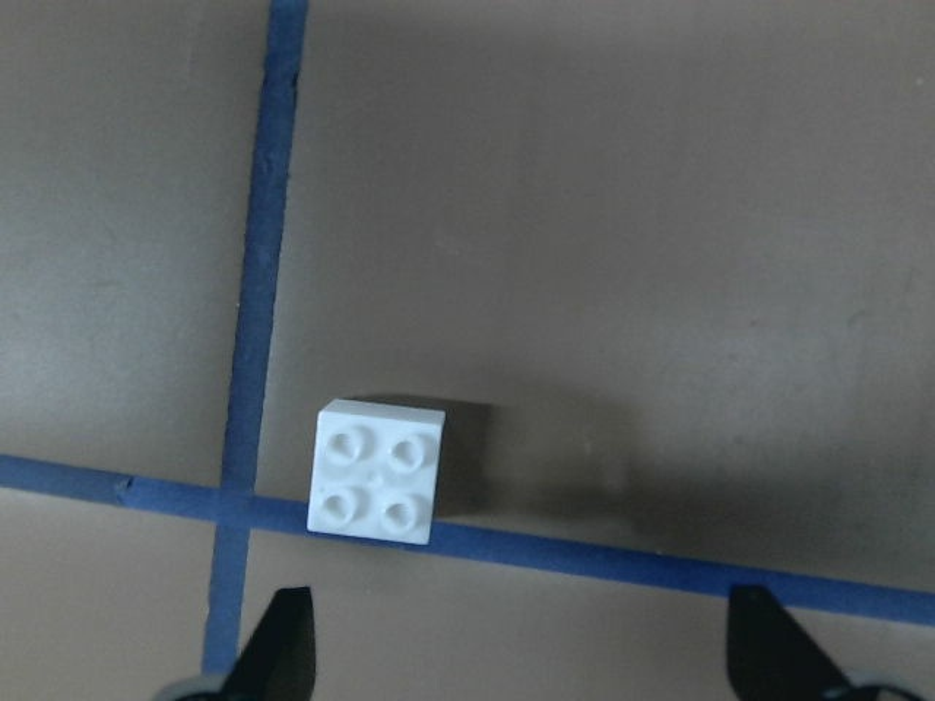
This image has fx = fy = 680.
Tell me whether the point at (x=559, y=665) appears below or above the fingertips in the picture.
Below.

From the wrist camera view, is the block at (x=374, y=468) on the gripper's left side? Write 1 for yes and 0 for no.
1

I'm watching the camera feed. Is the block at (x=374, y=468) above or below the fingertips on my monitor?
Above.

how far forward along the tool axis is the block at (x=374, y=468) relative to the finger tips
1.9 cm.

